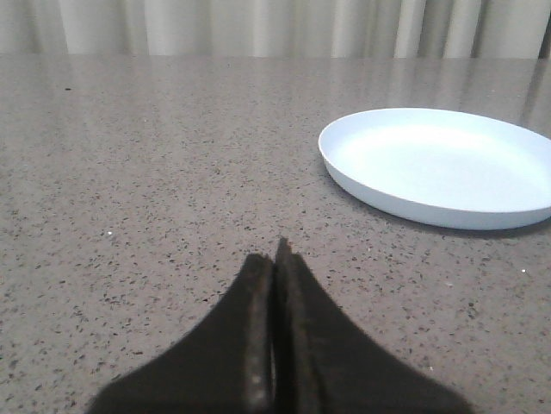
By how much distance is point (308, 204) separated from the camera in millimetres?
284

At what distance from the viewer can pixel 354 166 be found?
1.103 feet

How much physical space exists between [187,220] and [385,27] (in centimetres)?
58.2

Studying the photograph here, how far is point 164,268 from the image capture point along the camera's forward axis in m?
0.223

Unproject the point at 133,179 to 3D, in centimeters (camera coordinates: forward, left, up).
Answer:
(31.3, 10.6, 0.6)

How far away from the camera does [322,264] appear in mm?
228

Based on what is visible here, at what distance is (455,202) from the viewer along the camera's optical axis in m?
0.289

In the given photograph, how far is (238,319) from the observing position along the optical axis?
0.081m

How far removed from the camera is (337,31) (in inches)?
27.50

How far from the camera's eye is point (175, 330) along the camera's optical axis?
7.34 inches

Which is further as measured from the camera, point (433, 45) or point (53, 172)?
point (433, 45)

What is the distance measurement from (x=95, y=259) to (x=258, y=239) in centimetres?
9.0

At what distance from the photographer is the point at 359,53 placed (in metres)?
0.721

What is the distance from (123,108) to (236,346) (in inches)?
17.12

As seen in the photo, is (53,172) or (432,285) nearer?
(432,285)

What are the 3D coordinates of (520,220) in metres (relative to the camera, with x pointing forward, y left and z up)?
(0.248, -0.142, -0.019)

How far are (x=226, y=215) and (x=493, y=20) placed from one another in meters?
0.672

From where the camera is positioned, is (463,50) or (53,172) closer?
(53,172)

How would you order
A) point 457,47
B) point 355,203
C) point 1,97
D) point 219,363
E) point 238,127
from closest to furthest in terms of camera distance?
1. point 219,363
2. point 355,203
3. point 238,127
4. point 1,97
5. point 457,47

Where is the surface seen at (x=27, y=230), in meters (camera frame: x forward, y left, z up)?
(0.253, 0.148, -0.025)

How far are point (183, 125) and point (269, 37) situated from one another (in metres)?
0.350

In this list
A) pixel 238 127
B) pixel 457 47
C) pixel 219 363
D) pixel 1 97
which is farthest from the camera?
pixel 457 47

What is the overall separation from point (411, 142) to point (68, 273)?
0.294m
